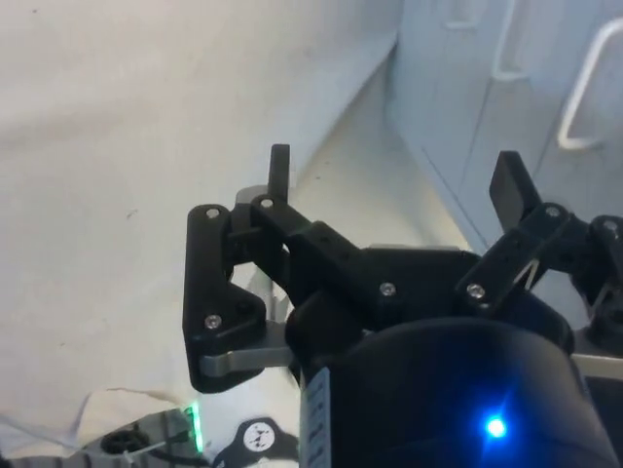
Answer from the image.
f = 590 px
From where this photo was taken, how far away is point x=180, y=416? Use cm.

Close to 87.2 centimeters.

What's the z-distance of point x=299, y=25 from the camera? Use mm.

Depth: 528 millimeters.

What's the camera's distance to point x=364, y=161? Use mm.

The depth is 644 millimeters.

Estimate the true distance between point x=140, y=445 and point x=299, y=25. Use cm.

Looks like 64.9 centimeters.

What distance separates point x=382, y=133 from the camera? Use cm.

Somewhere near 62.2 centimeters.

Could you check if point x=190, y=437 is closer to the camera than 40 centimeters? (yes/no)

No

